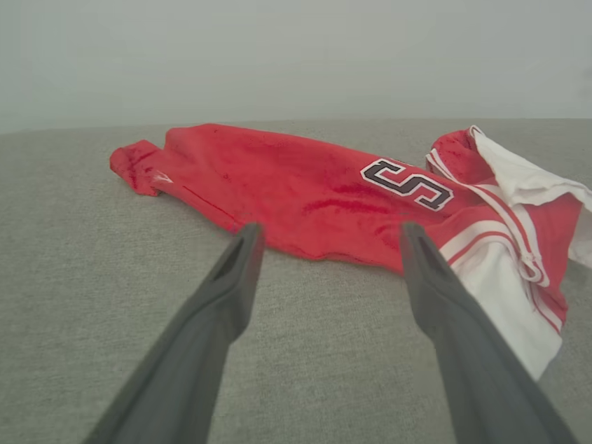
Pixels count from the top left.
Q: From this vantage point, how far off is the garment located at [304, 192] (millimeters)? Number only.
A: 279
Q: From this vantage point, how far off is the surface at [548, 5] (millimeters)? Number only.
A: 531
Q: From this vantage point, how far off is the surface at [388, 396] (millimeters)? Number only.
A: 188
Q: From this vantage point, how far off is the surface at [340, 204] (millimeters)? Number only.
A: 273
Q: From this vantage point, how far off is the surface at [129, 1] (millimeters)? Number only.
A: 492
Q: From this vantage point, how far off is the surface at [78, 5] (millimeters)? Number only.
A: 491
